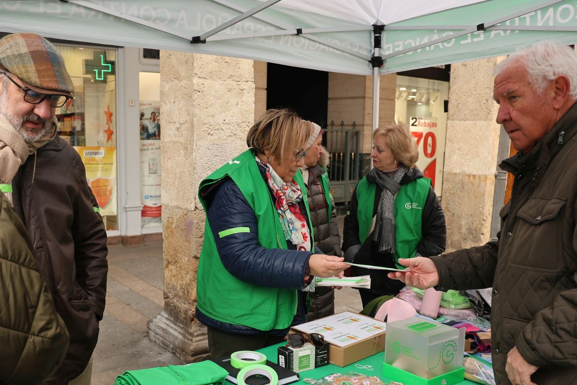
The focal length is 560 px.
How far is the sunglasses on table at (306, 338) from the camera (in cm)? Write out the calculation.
Edges: (285, 339), (326, 341)
True size: about 17.6 cm
Apparent size = sqrt((326 - 285)^2 + (341 - 339)^2) = 41 px
Distance from the camera = focal length * true size / apparent size = 560 * 17.6 / 41 = 240.4 cm
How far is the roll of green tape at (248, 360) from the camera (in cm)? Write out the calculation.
Edges: (230, 362), (265, 355)
True size: about 15.0 cm
Apparent size = sqrt((265 - 230)^2 + (362 - 355)^2) = 36 px
Distance from the camera = focal length * true size / apparent size = 560 * 15.0 / 36 = 233.3 cm
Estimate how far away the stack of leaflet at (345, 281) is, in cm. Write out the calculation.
Edges: (313, 281), (370, 281)
True size: about 24.6 cm
Apparent size = 370 - 313 = 57 px
Distance from the camera = focal length * true size / apparent size = 560 * 24.6 / 57 = 241.7 cm
